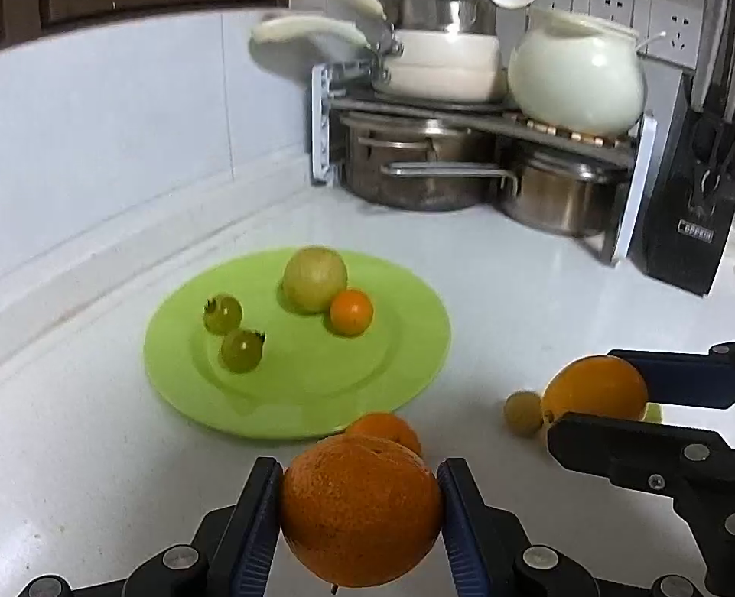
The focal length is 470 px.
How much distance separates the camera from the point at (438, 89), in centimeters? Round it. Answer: Roughly 49 centimeters.
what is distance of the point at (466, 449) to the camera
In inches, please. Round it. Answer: Maybe 10 inches.
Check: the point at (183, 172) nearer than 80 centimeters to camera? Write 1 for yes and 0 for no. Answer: 1
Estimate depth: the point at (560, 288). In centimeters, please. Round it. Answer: The point at (560, 288) sits about 42 centimeters away.
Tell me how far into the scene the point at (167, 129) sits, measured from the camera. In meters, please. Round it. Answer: That's 0.42 meters.
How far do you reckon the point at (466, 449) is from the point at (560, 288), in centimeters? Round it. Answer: My estimate is 23 centimeters.
